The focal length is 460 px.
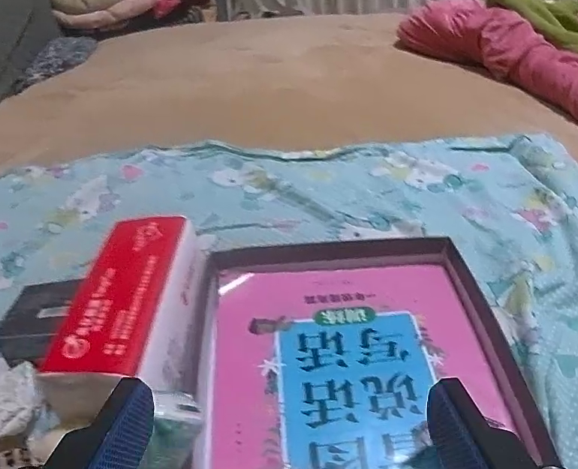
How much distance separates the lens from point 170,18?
1804 mm

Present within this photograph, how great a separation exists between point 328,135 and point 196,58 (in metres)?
0.660

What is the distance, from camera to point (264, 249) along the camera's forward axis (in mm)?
418

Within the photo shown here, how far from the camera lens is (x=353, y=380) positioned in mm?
322

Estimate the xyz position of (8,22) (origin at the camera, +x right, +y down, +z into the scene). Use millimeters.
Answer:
(-949, -737, 1248)

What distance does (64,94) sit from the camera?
104.0 centimetres

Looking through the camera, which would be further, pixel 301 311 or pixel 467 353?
pixel 301 311

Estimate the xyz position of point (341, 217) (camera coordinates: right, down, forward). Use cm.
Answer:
(5.8, -1.8, 50.9)

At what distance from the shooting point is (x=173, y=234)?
14.19 inches

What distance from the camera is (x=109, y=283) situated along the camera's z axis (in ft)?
1.015

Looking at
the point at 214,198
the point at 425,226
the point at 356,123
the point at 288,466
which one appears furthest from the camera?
the point at 356,123

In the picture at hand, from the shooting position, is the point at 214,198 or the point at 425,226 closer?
the point at 425,226

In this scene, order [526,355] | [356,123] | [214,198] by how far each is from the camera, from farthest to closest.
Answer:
[356,123], [214,198], [526,355]

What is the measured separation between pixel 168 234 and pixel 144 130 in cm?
46.9

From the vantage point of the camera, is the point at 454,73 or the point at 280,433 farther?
the point at 454,73

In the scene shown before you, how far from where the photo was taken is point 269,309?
38.7cm

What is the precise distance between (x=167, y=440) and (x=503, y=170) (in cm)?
55.0

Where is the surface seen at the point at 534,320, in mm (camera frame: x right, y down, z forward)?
(199, 68, 334)

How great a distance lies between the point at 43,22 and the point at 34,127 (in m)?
0.984

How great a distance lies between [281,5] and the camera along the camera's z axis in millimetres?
2621

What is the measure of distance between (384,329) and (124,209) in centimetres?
36.7

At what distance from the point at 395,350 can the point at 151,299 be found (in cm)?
18.6

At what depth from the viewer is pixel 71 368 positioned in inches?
9.53
